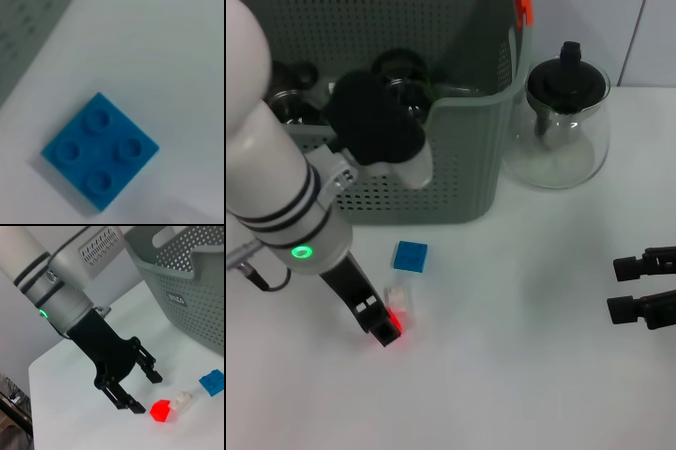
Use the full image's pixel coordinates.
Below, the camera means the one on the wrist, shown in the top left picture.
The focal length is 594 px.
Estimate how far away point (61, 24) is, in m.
0.236
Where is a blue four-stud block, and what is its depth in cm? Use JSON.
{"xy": [99, 149], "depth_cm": 21.6}
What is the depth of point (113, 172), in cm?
21.4
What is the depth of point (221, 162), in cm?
22.6
